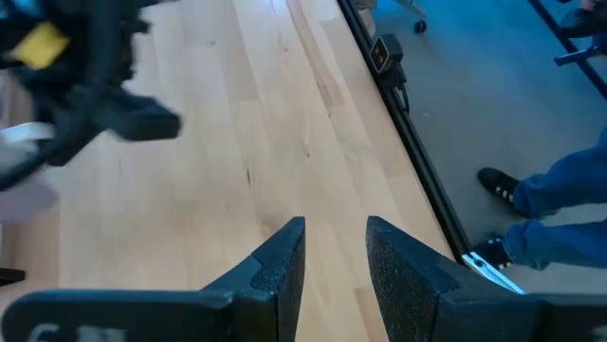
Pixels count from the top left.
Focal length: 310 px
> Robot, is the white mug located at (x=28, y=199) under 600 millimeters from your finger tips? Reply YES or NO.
YES
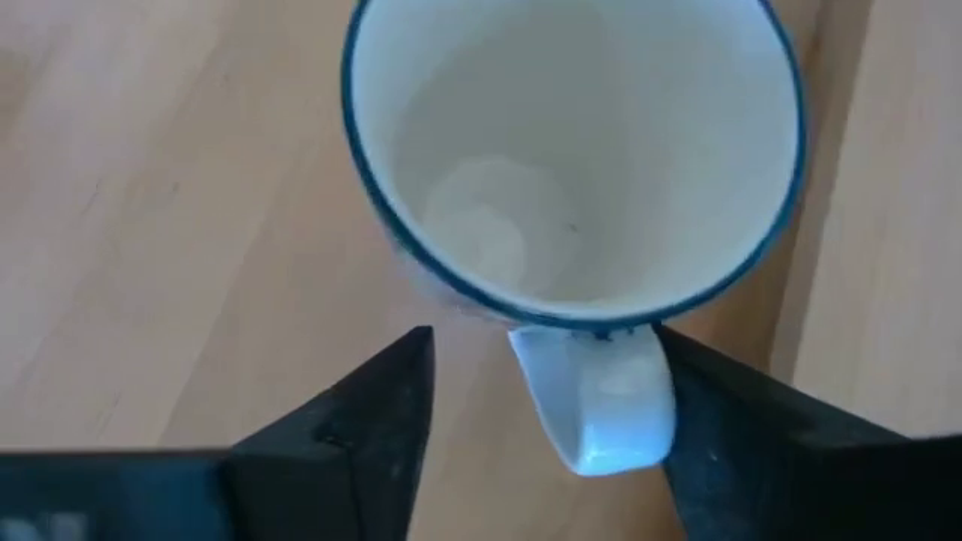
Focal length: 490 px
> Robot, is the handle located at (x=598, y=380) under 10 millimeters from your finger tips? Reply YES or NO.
NO
